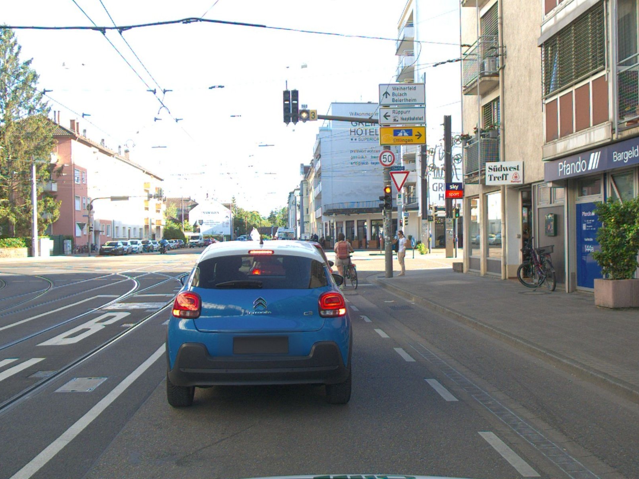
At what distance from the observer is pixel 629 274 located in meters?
11.4

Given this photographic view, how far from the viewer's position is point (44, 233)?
226 feet

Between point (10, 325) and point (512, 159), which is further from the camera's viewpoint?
point (512, 159)

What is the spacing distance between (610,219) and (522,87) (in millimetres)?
7096

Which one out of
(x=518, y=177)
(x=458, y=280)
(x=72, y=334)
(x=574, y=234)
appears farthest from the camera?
(x=458, y=280)

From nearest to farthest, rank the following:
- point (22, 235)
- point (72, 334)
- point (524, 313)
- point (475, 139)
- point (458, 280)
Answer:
point (72, 334) → point (524, 313) → point (458, 280) → point (475, 139) → point (22, 235)

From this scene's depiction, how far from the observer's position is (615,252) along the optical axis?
1146 cm

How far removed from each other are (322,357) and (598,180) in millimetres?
11364

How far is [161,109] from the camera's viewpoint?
20628 mm

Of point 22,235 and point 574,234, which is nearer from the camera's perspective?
point 574,234

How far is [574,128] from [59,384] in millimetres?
10854

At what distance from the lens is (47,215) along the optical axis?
6758 cm

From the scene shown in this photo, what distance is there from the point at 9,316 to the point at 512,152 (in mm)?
13490

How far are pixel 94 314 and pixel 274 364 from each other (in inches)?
349

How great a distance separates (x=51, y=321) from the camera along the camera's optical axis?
476 inches

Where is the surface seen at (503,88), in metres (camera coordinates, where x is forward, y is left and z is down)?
(18.89, -5.41, -4.23)

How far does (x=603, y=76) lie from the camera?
12049mm

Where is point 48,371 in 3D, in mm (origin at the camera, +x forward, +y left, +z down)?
(7662, 3184, 1479)

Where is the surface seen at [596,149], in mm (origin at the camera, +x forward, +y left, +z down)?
(12518, -5428, -1671)

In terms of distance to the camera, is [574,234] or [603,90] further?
[574,234]

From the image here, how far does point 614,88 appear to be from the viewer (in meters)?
11.6

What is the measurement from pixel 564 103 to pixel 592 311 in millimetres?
4813

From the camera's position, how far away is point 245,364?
17.8 feet
